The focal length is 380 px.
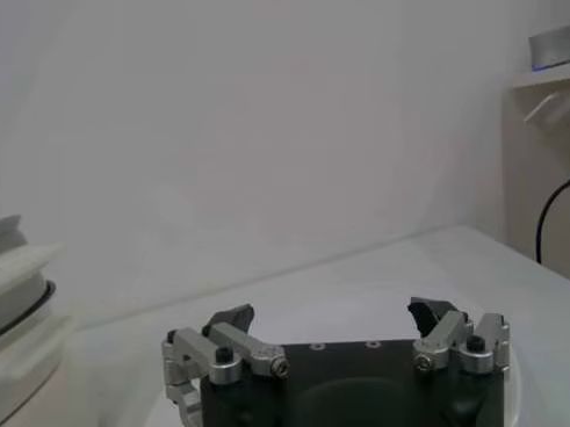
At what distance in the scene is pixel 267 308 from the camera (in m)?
0.55

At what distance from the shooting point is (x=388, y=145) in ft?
2.05

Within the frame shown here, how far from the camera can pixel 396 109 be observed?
610 millimetres

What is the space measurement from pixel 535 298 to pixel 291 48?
468 millimetres

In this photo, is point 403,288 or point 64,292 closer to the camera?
point 403,288

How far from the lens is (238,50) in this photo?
58.0 cm

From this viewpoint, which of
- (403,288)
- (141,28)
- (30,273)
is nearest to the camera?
(30,273)

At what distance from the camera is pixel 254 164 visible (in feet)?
2.05

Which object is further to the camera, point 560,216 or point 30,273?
point 560,216

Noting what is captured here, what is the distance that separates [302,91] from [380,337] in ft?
1.27

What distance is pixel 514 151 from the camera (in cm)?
63.4

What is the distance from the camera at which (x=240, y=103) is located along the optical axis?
1.967 ft

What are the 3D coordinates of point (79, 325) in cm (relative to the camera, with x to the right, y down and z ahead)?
(-35.4, 19.4, 68.1)

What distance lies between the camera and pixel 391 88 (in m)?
0.60

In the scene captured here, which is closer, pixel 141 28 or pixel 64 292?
pixel 141 28

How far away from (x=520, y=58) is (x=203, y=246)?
0.61 metres

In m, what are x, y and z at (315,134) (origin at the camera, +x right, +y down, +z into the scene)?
(0.050, -0.127, 0.615)

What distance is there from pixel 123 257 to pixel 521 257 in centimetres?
60.4

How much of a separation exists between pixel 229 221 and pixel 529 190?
20.94 inches

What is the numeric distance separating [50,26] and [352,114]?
454mm

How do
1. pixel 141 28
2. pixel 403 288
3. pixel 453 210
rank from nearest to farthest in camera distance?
pixel 403 288, pixel 141 28, pixel 453 210

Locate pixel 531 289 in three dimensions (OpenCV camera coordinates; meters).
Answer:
(0.272, 0.084, 0.400)

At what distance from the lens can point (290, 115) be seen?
60.6 centimetres
